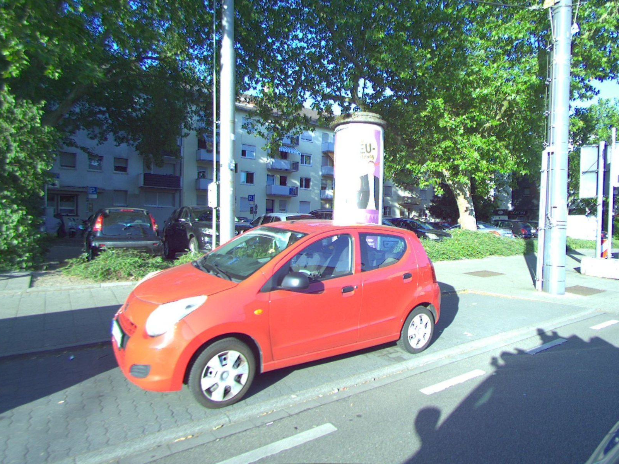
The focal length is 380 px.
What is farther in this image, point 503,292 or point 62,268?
point 62,268

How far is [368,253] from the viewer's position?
4.86 metres

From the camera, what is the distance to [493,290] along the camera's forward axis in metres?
7.84

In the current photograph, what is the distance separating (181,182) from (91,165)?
740 centimetres

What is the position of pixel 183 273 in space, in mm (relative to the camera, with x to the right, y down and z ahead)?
(-1155, 370, 3582)

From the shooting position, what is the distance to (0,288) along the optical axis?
20.1 ft

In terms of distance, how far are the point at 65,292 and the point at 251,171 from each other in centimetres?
3648

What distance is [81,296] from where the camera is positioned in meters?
6.09

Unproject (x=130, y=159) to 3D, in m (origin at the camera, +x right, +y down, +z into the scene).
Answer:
(-16.02, -6.33, 35.17)

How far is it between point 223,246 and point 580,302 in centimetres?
684

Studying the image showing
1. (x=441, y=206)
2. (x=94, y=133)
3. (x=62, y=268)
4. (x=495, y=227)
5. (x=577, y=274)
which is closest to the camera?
(x=62, y=268)

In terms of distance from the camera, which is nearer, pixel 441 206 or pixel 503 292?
pixel 503 292

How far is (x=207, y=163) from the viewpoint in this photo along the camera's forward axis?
3909 centimetres

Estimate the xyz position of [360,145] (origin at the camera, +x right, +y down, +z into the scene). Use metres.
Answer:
(1.43, -2.29, 10.50)

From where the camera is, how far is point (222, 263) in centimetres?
373

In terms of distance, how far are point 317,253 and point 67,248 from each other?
15.6m

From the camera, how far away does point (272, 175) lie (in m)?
43.5

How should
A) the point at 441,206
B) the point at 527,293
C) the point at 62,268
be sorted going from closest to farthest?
the point at 527,293
the point at 62,268
the point at 441,206

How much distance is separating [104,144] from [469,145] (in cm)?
3092

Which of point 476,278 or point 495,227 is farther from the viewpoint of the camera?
point 495,227

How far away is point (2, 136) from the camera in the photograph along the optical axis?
1009 centimetres

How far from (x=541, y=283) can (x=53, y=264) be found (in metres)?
11.2

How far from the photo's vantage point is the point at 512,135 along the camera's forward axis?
55.1ft
